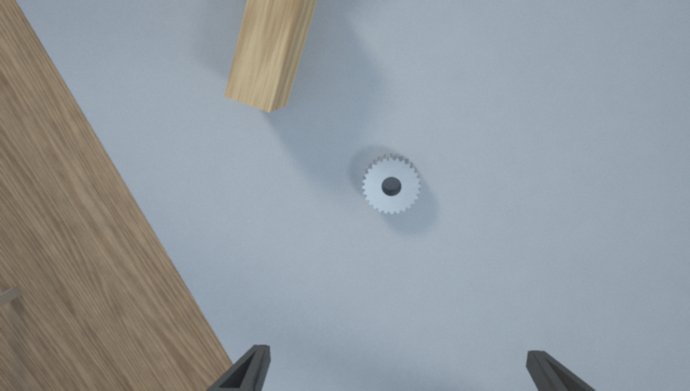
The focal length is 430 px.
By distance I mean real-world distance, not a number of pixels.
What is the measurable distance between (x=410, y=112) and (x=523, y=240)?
0.135m

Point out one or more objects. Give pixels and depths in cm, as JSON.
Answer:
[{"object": "gear", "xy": [395, 195], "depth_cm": 31.7}, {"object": "block", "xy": [268, 52], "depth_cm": 26.4}]

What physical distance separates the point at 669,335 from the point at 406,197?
0.247 meters

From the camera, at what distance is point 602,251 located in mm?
332

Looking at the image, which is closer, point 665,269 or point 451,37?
point 451,37

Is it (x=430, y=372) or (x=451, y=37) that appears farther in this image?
(x=430, y=372)

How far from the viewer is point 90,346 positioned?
1565 millimetres

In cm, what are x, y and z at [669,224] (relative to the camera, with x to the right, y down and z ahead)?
(24.3, 2.2, 32.1)

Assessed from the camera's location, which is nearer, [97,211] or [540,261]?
[540,261]

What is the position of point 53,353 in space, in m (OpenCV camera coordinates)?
(-1.084, 0.588, 1.592)

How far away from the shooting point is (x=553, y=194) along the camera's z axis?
323 mm

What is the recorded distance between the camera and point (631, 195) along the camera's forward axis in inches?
12.51

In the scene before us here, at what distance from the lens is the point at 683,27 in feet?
0.926

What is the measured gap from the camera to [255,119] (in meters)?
0.328

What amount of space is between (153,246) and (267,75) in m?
1.312

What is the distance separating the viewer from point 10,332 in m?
1.581

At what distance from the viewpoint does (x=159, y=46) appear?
0.318 metres

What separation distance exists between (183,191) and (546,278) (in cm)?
30.2
